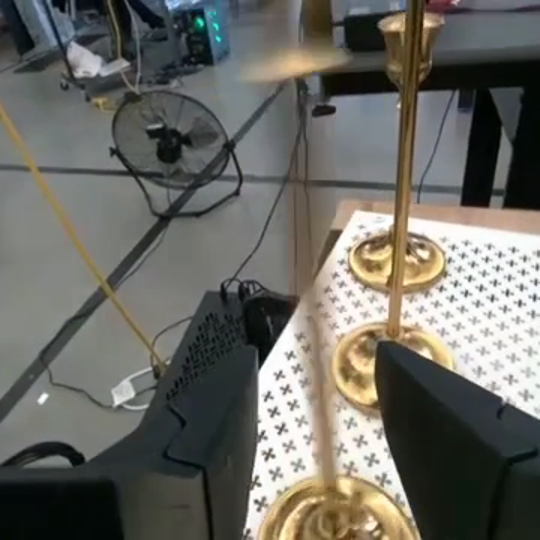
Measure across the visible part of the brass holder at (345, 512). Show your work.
Real size ≈ 5.5 cm
Edges: (270, 507), (399, 507)
Size in pixels = 399 − 270 = 129 px
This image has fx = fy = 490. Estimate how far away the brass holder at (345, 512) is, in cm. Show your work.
Distance from the camera = focal length × real size ÷ size in pixels = 490 × 5.5 ÷ 129 = 20.9 cm
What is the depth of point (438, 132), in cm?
252.6
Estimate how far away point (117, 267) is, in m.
2.093
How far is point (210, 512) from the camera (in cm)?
6.1
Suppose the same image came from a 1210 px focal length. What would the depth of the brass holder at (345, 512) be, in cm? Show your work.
Distance from the camera = focal length × real size ÷ size in pixels = 1210 × 5.5 ÷ 129 = 51.6 cm
